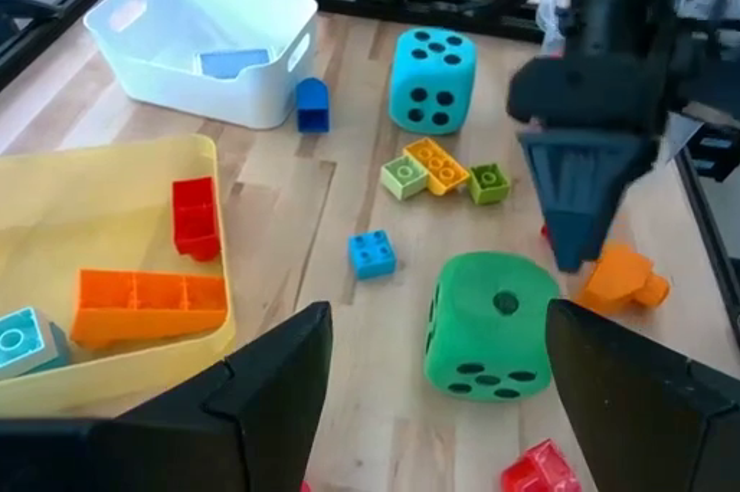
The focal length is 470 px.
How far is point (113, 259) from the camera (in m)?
0.38
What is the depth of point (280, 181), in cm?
44.4
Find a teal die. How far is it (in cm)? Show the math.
Pixel: (432, 79)
Opposite edges: (391, 77), (473, 86)
Span in the image = sqrt((473 - 391)^2 + (86 - 77)^2) = 82 px
Real span ≈ 8.0 cm
Depth = focal length * real span / span in the image = 470 * 8.0 / 82 = 45.9 cm
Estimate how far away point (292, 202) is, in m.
0.43
